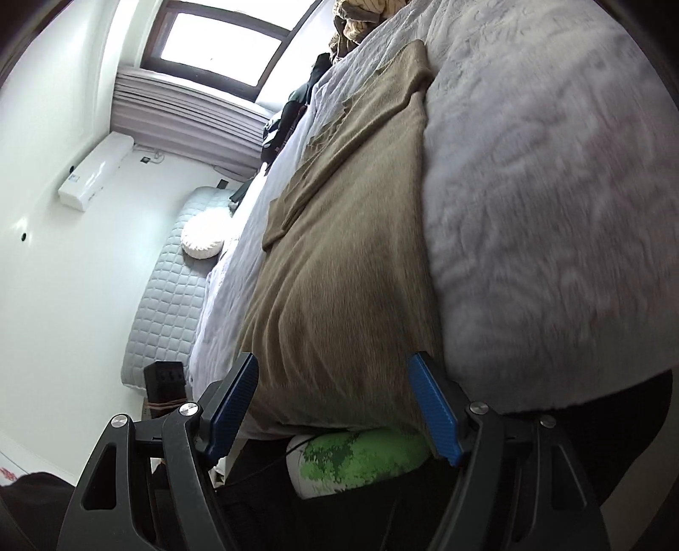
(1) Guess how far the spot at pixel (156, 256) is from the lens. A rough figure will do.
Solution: 166cm.
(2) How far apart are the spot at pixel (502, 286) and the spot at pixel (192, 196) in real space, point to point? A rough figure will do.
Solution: 226cm.
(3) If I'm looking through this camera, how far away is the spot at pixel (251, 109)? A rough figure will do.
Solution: 170cm.
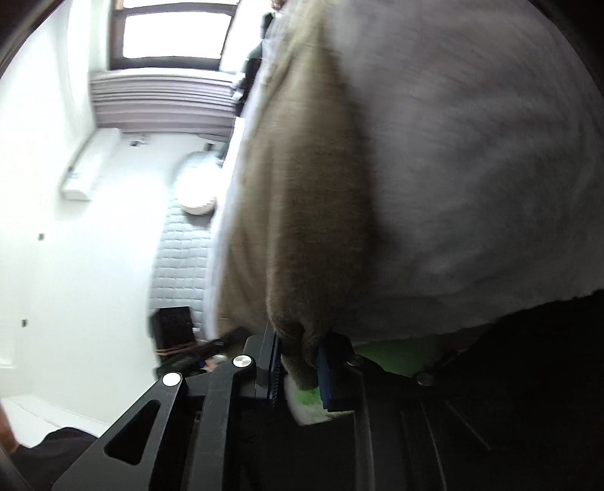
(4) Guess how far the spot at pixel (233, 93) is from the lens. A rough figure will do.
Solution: 101cm.
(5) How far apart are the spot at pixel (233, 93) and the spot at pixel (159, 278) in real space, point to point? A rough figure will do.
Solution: 124cm.
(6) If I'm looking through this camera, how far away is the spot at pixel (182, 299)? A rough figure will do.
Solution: 133cm.
